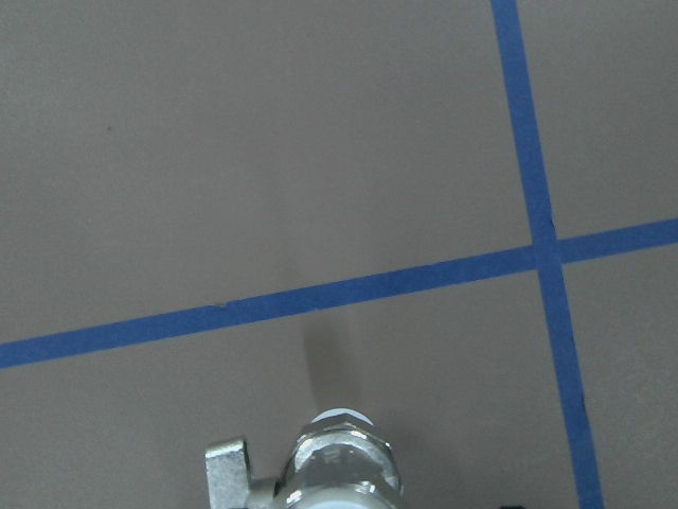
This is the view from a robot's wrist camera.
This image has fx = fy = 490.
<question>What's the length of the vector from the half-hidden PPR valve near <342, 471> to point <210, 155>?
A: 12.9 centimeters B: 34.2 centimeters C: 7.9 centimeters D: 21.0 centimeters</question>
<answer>A</answer>
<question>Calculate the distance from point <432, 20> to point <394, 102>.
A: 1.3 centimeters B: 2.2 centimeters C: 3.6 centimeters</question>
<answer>C</answer>
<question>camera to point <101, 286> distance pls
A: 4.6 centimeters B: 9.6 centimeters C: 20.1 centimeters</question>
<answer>C</answer>
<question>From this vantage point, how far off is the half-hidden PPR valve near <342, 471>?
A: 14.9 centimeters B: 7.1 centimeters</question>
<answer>A</answer>
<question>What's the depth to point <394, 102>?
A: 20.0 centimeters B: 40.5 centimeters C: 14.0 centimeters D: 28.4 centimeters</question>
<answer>A</answer>
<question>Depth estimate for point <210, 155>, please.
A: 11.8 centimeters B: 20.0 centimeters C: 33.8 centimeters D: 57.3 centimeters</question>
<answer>B</answer>
